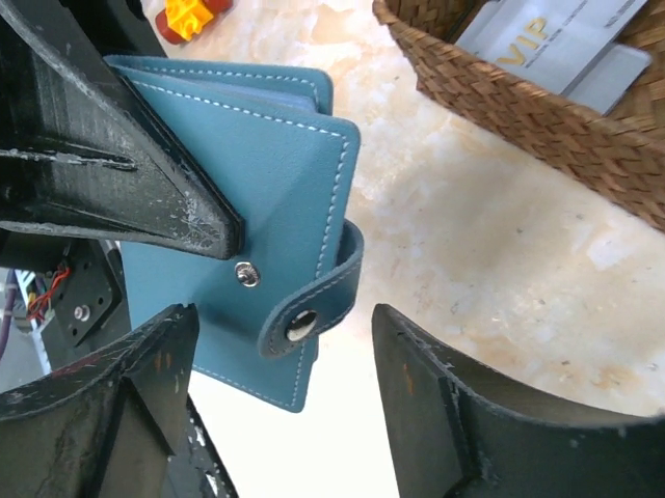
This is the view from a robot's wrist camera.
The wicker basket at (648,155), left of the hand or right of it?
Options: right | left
right
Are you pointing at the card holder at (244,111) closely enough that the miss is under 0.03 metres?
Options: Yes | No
No
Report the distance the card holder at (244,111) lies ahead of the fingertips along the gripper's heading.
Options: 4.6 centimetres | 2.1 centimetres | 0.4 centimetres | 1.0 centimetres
2.1 centimetres
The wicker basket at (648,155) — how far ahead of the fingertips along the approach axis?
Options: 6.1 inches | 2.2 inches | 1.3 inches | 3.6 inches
1.3 inches
